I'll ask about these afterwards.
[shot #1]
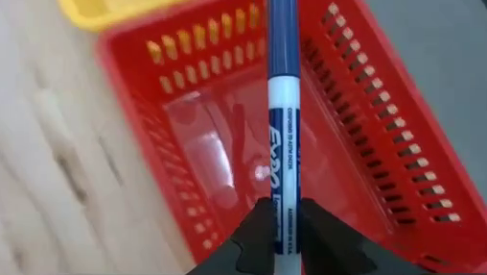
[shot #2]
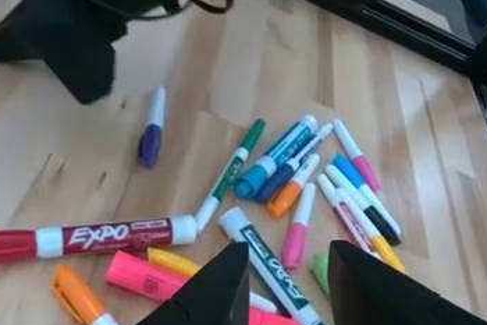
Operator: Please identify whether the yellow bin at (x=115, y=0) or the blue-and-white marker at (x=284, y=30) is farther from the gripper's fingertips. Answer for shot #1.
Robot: the yellow bin
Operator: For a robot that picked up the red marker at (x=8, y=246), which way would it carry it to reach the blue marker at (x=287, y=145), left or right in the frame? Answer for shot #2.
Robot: right
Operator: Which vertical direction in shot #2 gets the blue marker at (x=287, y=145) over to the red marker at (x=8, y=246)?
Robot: down
